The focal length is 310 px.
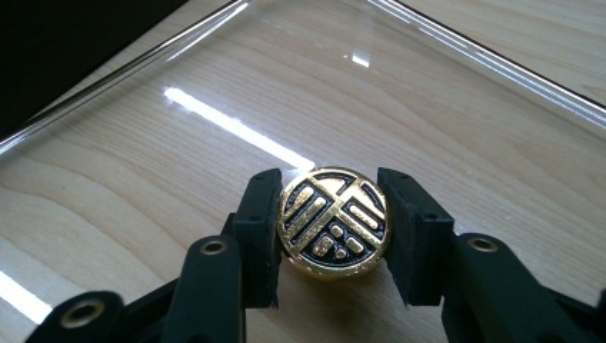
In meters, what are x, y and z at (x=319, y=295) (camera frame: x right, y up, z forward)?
(0.006, -0.043, 0.106)

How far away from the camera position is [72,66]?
14.9 centimetres

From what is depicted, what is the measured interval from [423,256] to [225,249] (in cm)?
4.4

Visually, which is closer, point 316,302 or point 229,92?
point 316,302

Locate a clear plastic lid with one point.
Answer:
(215,92)

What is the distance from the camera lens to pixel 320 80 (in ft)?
0.515

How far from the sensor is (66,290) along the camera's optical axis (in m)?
0.107

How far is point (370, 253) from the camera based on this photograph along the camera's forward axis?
3.10 inches

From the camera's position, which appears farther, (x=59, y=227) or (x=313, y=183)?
(x=59, y=227)

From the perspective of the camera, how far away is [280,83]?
156 millimetres

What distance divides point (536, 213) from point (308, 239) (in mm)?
100

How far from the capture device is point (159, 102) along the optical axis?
5.86 inches

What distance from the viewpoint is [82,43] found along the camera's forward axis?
14.8 cm

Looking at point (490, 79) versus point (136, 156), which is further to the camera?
point (490, 79)

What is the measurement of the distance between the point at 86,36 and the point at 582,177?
0.232 meters

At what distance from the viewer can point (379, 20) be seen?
0.595ft

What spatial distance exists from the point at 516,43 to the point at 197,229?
0.192 metres

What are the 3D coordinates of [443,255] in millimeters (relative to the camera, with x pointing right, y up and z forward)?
(32, -19, 71)
